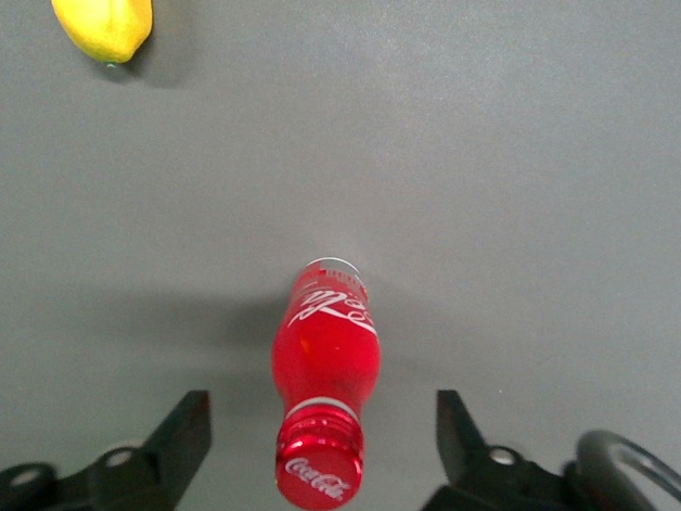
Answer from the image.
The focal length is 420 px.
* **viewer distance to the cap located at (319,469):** 11.2 centimetres
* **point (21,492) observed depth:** 8.8 centimetres
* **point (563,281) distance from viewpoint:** 30.7 centimetres
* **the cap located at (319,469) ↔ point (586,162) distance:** 28.0 centimetres
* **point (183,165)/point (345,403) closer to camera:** point (345,403)
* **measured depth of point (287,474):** 11.2 centimetres
